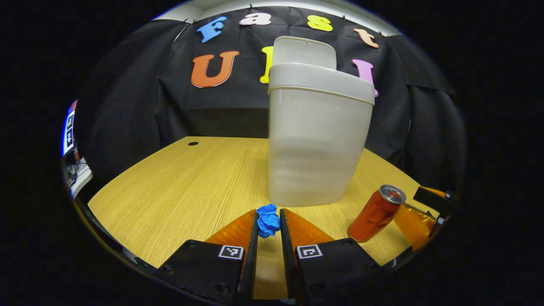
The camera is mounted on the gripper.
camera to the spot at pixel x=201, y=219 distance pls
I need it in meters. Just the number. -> 0.218
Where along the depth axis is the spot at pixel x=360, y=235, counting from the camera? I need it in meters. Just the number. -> 0.158
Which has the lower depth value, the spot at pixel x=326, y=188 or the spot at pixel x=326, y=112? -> spot at pixel x=326, y=112
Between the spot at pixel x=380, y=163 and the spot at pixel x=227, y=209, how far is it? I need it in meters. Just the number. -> 0.688
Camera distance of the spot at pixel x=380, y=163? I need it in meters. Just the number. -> 0.513
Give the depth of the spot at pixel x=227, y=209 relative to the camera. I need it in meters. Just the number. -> 0.259
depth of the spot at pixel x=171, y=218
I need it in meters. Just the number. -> 0.194
